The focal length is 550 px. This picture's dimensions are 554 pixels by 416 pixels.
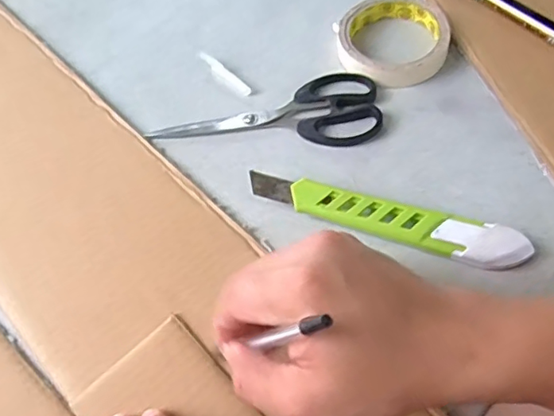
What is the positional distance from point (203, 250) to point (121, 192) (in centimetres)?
8.2

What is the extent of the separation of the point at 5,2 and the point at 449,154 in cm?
44.4

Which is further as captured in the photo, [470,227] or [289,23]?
[289,23]

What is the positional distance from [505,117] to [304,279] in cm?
25.6

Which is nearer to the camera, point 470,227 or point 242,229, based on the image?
point 470,227

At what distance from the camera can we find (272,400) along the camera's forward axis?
0.789 ft

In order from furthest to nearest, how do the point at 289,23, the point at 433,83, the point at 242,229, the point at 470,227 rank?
the point at 289,23
the point at 433,83
the point at 242,229
the point at 470,227

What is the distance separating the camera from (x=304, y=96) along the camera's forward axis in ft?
1.429

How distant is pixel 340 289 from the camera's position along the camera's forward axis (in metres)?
0.232

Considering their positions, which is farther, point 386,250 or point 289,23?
point 289,23

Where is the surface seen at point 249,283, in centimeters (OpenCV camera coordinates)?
(-1.2, 3.4, 25.1)

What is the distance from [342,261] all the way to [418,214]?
5.19 inches

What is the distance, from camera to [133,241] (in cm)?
38.7

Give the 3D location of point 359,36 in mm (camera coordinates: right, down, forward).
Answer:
(74, -150, 476)

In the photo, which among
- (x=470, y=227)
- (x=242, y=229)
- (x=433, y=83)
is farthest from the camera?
(x=433, y=83)

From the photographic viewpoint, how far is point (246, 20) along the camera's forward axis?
495mm

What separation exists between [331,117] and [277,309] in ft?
0.705

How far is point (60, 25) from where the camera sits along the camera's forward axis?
522 millimetres

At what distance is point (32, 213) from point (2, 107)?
119 millimetres

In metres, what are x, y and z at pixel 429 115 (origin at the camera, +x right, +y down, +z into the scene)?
(0.119, -0.072, 0.416)

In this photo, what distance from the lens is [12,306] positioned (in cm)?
37.2

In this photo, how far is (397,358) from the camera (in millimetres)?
232

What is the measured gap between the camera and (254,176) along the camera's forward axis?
389 millimetres
